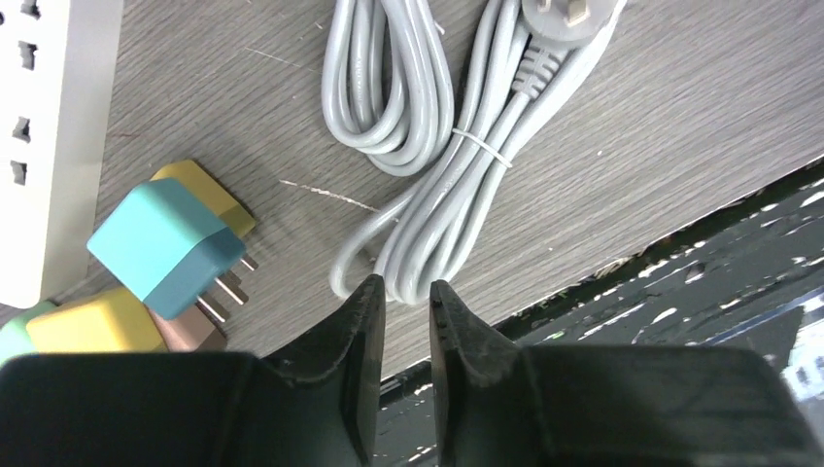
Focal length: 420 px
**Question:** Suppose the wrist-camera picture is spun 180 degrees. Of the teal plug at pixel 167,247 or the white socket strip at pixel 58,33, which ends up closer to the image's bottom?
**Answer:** The white socket strip

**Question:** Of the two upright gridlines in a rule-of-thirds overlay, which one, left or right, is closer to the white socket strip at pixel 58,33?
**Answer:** Left

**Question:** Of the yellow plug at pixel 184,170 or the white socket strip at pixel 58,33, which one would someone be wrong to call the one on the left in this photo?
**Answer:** The yellow plug

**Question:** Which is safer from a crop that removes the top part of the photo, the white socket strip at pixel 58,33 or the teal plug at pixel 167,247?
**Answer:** The teal plug

